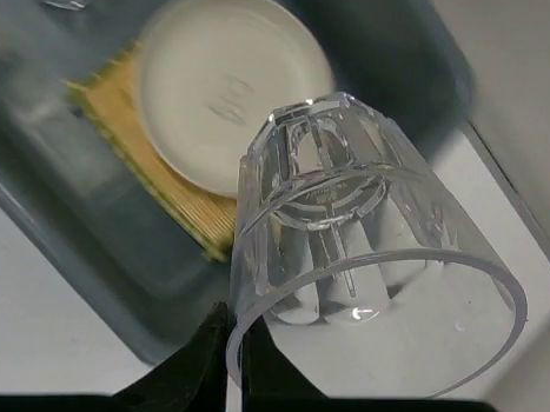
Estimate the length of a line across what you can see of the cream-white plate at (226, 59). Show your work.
Real size: about 19.1 cm
Edge pixels: (155, 148), (283, 8)
Apparent size = sqrt((283 - 155)^2 + (148 - 8)^2) = 190 px
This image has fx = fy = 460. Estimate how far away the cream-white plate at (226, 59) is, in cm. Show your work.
Distance = focal length * real size / apparent size = 460 * 19.1 / 190 = 46.2 cm
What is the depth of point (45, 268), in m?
0.453
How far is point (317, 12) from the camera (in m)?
0.475
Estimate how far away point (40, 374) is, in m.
0.458
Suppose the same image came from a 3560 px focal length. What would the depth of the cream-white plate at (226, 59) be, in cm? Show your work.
Distance = focal length * real size / apparent size = 3560 * 19.1 / 190 = 357.9 cm
